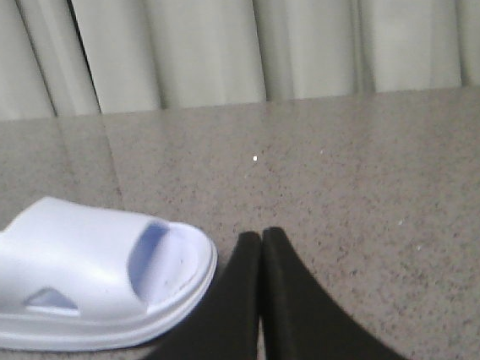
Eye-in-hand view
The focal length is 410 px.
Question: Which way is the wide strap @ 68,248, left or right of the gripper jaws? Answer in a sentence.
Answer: From the hand's current position, the wide strap @ 68,248 is to the left.

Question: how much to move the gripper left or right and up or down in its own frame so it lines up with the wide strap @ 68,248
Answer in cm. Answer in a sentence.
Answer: To line the gripper up with the wide strap @ 68,248 in its own frame, it should move 11.4cm to the left and 7.1cm down.

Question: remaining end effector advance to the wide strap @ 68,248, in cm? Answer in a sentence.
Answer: The along-axis distance from the fingertips to the wide strap @ 68,248 works out to 11.3cm.

